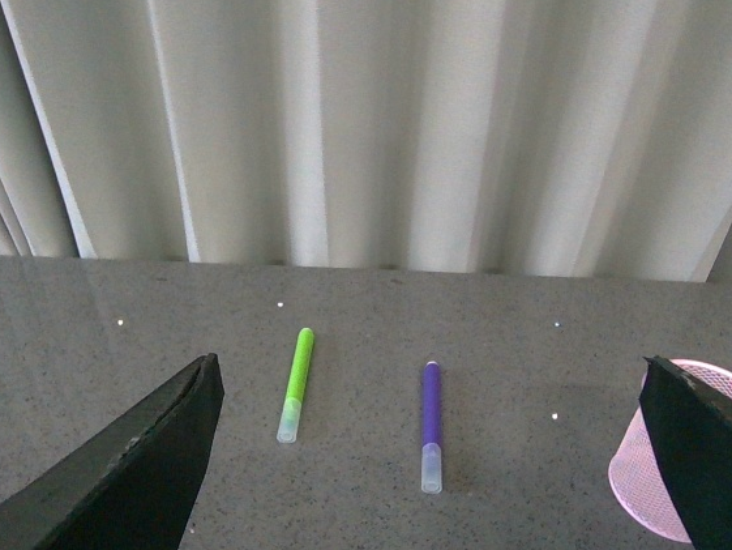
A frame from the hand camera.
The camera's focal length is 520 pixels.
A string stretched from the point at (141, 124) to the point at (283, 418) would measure 376 mm.
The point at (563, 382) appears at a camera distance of 502 mm.
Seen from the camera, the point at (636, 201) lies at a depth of 639 mm.
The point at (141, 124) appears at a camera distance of 592 mm.
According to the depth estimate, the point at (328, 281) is 636 mm from the camera.
